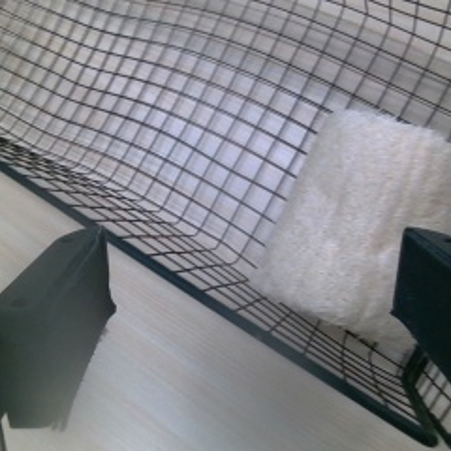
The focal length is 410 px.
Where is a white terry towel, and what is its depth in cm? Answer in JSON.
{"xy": [384, 179], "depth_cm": 13.9}
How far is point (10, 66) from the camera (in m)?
0.286
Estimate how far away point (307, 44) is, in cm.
21.7
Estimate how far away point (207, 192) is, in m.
0.223
